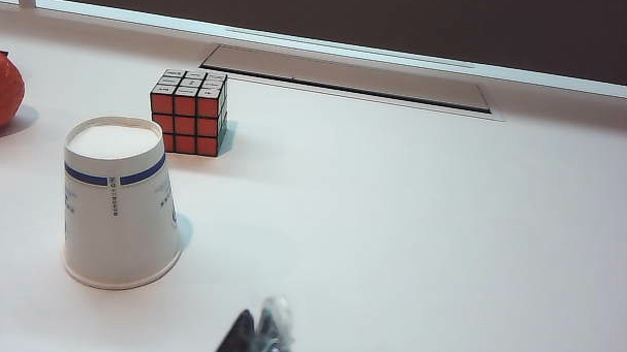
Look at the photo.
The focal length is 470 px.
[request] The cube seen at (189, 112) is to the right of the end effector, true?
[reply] No
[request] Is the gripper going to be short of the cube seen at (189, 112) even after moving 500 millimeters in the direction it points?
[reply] No
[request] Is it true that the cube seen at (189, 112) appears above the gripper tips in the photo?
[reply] Yes
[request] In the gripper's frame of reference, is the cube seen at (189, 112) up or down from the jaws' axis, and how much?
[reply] Down 113 millimeters
